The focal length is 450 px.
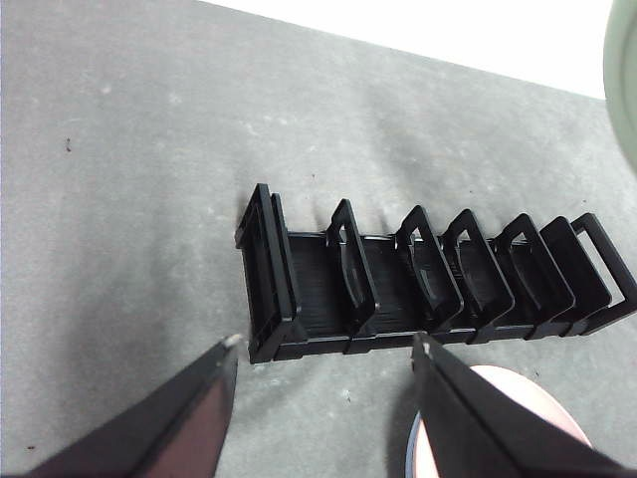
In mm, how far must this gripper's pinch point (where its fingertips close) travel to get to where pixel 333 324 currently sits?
280

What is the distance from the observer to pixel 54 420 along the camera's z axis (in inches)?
11.23

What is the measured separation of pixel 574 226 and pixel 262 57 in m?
0.438

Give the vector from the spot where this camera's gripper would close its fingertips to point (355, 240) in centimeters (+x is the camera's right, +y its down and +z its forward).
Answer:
(2.3, -2.9, 24.0)

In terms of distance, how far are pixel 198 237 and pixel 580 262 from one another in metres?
0.392

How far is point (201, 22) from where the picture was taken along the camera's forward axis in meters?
0.583

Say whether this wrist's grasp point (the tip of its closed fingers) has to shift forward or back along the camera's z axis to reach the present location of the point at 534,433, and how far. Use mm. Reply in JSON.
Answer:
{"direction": "back", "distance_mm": 48}

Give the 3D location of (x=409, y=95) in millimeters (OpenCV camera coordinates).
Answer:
(124, -216, 678)

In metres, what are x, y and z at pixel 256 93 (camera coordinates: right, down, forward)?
(-0.084, -0.176, 0.545)

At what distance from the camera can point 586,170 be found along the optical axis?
75.4cm

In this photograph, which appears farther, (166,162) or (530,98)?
(530,98)

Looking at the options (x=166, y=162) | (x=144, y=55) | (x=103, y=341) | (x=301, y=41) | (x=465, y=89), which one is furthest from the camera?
(x=465, y=89)

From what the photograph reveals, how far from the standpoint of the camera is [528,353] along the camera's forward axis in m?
0.475

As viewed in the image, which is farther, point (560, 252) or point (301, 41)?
point (301, 41)

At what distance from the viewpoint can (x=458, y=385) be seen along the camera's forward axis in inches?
3.57

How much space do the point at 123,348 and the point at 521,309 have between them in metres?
0.383

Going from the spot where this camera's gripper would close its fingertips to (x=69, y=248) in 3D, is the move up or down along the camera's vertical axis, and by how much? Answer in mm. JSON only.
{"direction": "up", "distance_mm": 23}

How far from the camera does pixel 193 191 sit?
16.81 inches

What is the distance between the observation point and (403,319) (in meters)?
0.421

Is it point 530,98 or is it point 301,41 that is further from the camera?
point 530,98

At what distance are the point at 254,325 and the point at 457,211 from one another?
0.312 m

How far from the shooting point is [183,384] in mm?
94

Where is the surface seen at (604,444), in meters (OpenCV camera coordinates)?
(0.273, 0.202, 0.444)

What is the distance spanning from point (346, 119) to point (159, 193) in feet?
0.893

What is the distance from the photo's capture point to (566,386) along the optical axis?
0.469 m

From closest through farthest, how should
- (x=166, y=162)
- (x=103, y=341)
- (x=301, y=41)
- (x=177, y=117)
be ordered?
(x=103, y=341)
(x=166, y=162)
(x=177, y=117)
(x=301, y=41)

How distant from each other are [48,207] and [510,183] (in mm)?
560
